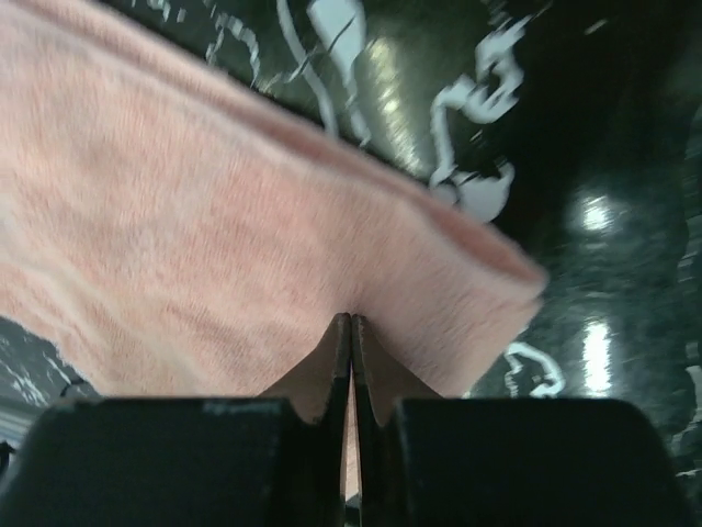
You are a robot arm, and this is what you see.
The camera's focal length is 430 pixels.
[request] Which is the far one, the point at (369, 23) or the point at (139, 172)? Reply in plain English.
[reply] I think the point at (139, 172).
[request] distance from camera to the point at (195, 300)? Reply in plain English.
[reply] Its depth is about 175 mm.
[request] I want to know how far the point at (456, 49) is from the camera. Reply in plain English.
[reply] Maybe 107 mm.
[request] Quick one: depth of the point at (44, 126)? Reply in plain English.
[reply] Approximately 162 mm.
